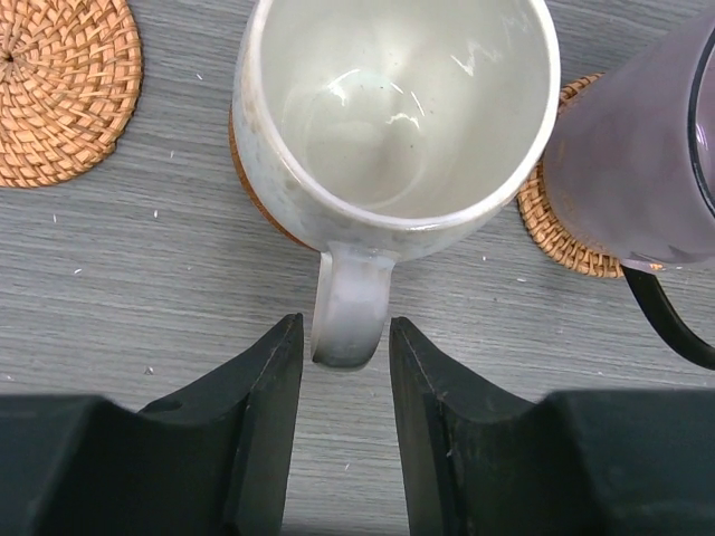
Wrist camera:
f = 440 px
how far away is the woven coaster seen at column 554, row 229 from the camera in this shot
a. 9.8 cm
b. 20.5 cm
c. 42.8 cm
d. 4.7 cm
b
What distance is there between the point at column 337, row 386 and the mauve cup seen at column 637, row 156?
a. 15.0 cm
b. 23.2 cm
a
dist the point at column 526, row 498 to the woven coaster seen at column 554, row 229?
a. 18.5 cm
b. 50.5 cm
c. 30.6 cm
a
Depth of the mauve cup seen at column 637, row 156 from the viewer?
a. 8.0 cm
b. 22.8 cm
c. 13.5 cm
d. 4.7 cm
c
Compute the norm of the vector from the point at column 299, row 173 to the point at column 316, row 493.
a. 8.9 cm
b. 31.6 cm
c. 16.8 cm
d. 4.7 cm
c
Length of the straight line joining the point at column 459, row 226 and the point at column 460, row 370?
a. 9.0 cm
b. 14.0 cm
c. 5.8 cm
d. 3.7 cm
d
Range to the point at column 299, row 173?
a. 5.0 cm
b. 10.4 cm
b
